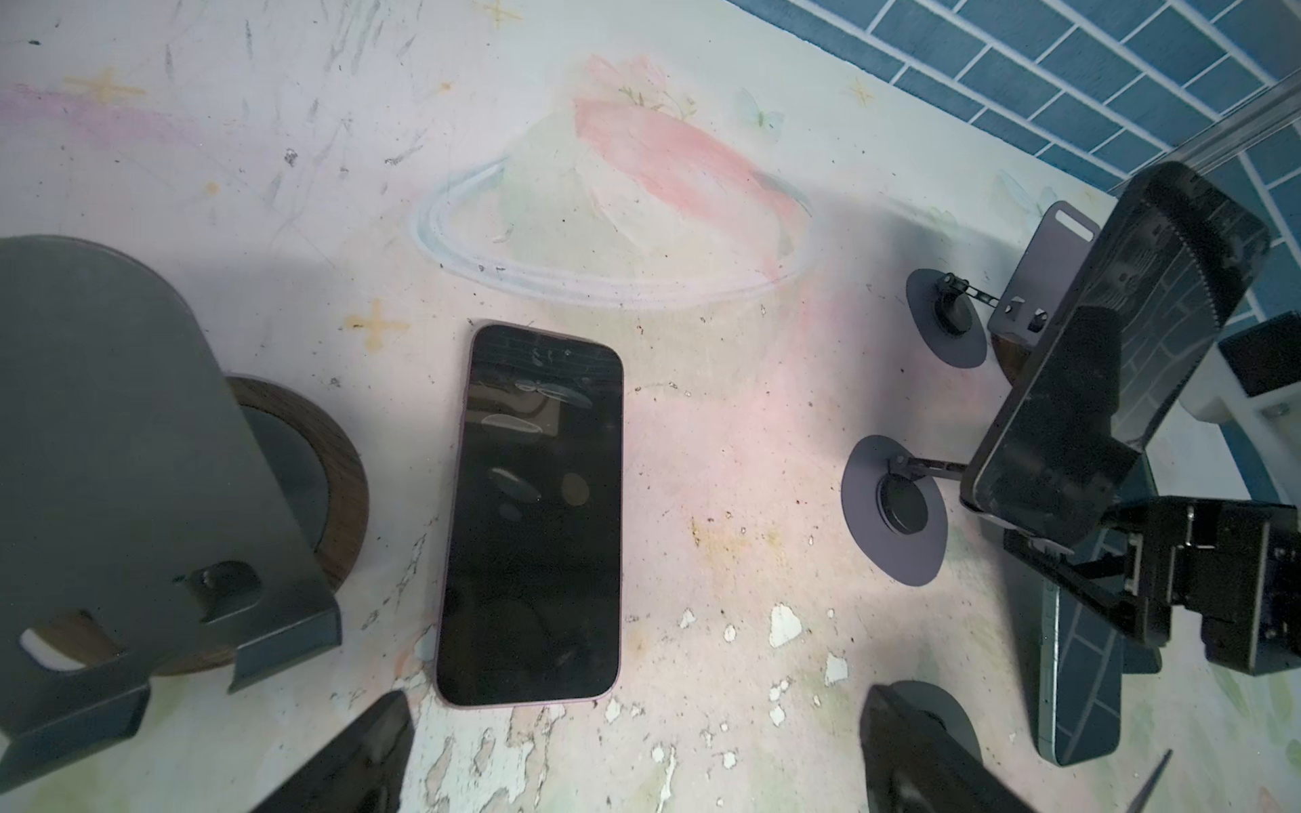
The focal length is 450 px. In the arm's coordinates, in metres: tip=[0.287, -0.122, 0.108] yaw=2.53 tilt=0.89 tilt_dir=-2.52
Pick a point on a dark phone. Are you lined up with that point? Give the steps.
Dark phone: pixel (535, 551)
Going straight down, the gripper lands at: (534, 673)
Gap right in the picture ≈ -0.003 m
Gap up in the picture ≈ 0.043 m
Picture right, in the arm's axes = (cos(yaw), sin(yaw)) = (cos(2.53), sin(2.53)) = (-0.819, 0.574)
Picture up, in the arm's axes = (-sin(yaw), cos(yaw)) = (-0.574, -0.819)
Move = gap right × picture right + gap up × picture up = -0.003 × (-0.819, 0.574) + 0.043 × (-0.574, -0.819) = (-0.022, -0.037) m
New position = tip + move = (0.287, -0.122) + (-0.022, -0.037) = (0.265, -0.159) m
Length of the move = √((-0.022)² + (-0.037)²) = 0.043 m
Lined up (within 0.02 m)? 0.043 ≥ 0.02, so no
